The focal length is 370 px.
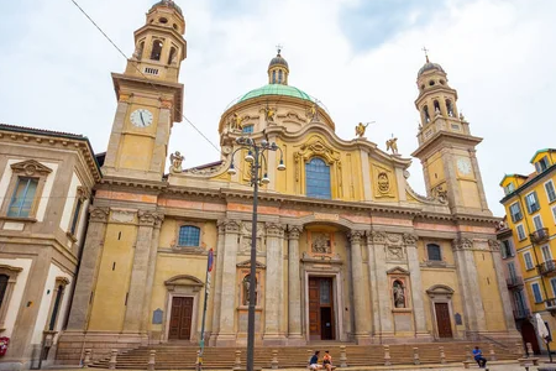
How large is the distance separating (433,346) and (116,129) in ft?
74.4

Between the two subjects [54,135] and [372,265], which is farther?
[372,265]

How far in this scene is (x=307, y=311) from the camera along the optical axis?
77.6ft

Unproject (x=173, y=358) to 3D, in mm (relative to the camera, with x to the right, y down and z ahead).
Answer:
(-4580, 7661, 17217)

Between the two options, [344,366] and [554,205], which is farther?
[554,205]

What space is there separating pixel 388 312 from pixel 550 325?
13147mm

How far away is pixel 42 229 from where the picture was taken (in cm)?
1606

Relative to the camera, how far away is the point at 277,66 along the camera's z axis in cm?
4112

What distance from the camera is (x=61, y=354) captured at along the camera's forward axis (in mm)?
17969

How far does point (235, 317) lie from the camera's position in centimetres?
2101

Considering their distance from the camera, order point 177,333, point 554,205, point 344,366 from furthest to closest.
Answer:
point 554,205 → point 177,333 → point 344,366

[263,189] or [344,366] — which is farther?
[263,189]

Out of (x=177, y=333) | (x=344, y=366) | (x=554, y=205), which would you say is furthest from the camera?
(x=554, y=205)

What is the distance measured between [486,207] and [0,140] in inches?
1190

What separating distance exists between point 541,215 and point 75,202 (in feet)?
100

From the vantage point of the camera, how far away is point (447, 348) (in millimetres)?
21058

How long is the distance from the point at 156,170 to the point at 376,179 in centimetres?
1515

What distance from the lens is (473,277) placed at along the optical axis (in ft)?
83.2

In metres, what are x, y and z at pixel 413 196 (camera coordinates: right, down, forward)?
(10.25, 0.80, 27.53)

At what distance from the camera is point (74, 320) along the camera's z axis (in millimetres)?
18774

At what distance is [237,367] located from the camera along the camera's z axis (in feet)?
48.5

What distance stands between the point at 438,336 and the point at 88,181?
23115mm

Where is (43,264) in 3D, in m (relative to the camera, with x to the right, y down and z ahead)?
(-9.12, 3.08, 15.62)
